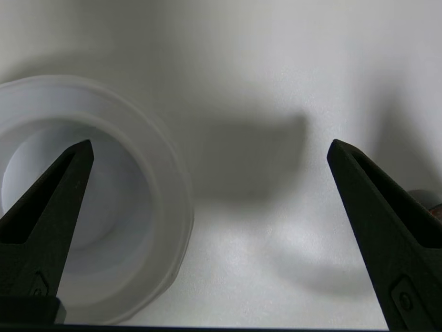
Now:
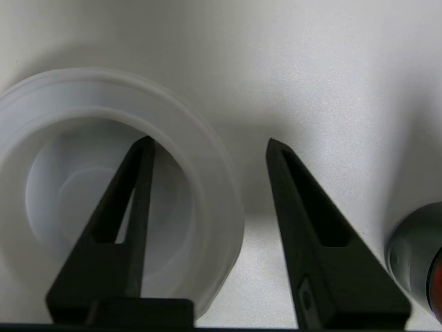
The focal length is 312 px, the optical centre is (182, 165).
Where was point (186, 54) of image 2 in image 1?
[180, 57]
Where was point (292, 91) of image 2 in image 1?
[276, 91]
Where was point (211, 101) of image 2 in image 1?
[203, 99]
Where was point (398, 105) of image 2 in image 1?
[370, 104]
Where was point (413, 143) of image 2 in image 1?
[385, 138]
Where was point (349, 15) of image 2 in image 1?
[325, 24]
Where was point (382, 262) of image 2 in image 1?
hidden
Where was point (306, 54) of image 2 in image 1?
[288, 58]
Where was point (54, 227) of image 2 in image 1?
hidden
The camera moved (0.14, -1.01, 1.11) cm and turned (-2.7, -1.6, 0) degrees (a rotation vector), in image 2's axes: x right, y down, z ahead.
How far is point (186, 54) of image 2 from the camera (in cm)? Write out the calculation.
Same point in image 1: (180, 57)
Lens distortion: small
Without the rotation = (180, 57) rotated by (2.7, 1.6, 0) degrees = (189, 40)
Parallax in y = 40 - 54 = -14 px
Pixels from centre = 40 - 165 = -125 px
Depth = (focal length * move down - pixels from centre * move ahead) / parallax = (312 * (-1.01) - (-125) * 1.11) / (-14) = (-315.12 - (-138.75)) / (-14) = -176.37 / (-14) = 12.6 cm
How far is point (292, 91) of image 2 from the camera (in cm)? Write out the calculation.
Same point in image 1: (276, 91)
Lens distortion: small
Without the rotation = (276, 91) rotated by (2.7, 1.6, 0) degrees = (287, 75)
Parallax in y = 75 - 91 = -16 px
Pixels from centre = 75 - 165 = -90 px
Depth = (focal length * move down - pixels from centre * move ahead) / parallax = (312 * (-1.01) - (-90) * 1.11) / (-16) = (-315.12 - (-99.9)) / (-16) = -215.22 / (-16) = 13.5 cm
